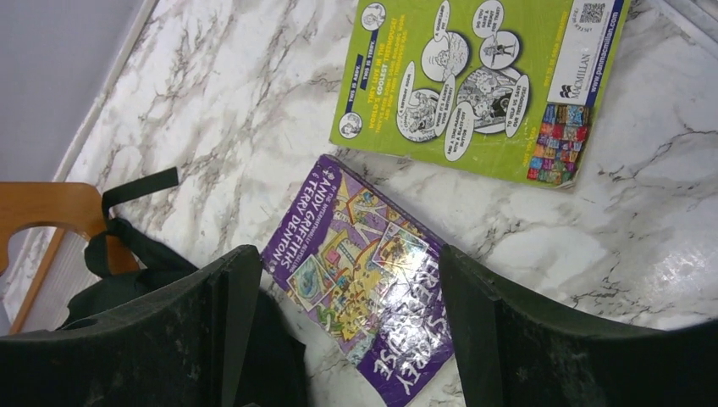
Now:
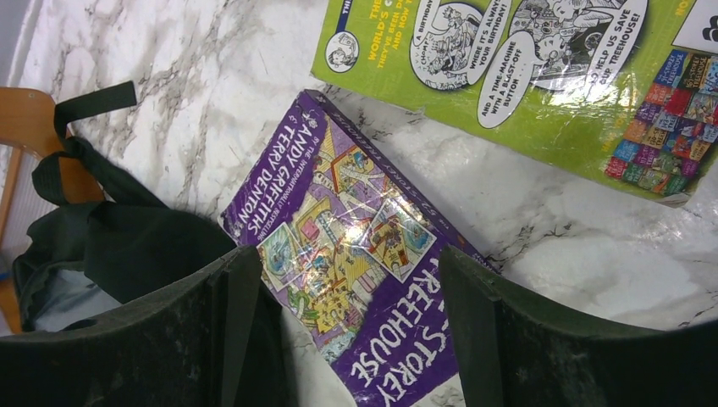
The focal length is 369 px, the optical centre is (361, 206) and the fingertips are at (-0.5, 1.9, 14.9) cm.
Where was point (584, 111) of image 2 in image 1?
[508, 143]
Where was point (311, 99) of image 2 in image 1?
[328, 160]
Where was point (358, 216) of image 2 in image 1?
[370, 239]
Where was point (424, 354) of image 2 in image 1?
[431, 338]
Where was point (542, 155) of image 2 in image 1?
[488, 173]
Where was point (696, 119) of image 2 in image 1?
[568, 139]
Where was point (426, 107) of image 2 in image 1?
[411, 153]
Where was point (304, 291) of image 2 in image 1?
[331, 307]
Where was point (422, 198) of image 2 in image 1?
[415, 220]
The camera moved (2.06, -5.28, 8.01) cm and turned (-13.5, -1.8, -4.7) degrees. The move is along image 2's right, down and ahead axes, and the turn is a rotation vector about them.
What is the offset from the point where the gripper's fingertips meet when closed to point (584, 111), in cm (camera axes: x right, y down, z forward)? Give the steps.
In image 1: (508, 143)
Lens distortion: small
Corrected for the turn = (508, 143) rotated by (13.5, 1.8, 4.7) degrees = (541, 61)
Shift in y = 61 − 111 = -50 px
Pixels from centre = 61 − 206 = -145 px
Depth = (focal length × move down − pixels from centre × move ahead) ÷ shift = (369 × (-5.28) − (-145) × 8.01) ÷ (-50) = (-1948.32 − (-1161.45)) ÷ (-50) = -786.87 ÷ (-50) = 15.7 cm
Right of the camera ≈ 9.6 cm
Down from the camera ≈ -4.1 cm
From the fingertips = (right, down, depth) − fingertips = (9.6, -4.1, 15.7) − (-0.5, 1.9, 14.9) = (10.1, -6.0, 0.8) cm
Between the fingers? no
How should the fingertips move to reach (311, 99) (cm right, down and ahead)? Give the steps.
In image 1: (328, 160)
Lens distortion: small
Corrected for the turn = (328, 160) rotated by (13.5, 1.8, 4.7) degrees = (346, 65)
Shift in x = 346 − 311 = 35 px
Pixels from centre = 346 − 361 = -15 px
Depth = (focal length × move right − pixels from centre × move ahead) ÷ shift = (369 × 2.06 − (-15) × 8.01) ÷ 35 = (760.14 − (-120.15)) ÷ 35 = 880.29 ÷ 35 = 25.2 cm
Right of the camera = (x − centre x) × depth ÷ focal length = (311 − 361) × 25.2 ÷ 369 = -3.4 cm
Down from the camera = (y − centre y) × depth ÷ focal length = (99 − 206) × 25.2 ÷ 369 = -7.3 cm
From the fingertips = (right, down, depth) − fingertips = (-3.4, -7.3, 25.2) − (-0.5, 1.9, 14.9) = (-2.9, -9.2, 10.3) cm
Between the fingers? no
